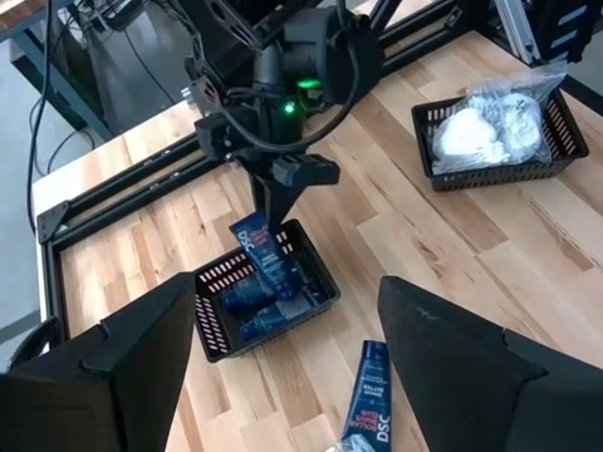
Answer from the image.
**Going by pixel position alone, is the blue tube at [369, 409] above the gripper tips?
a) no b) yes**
a

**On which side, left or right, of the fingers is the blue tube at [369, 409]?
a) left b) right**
b

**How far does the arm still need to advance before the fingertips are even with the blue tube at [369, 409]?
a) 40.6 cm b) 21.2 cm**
b

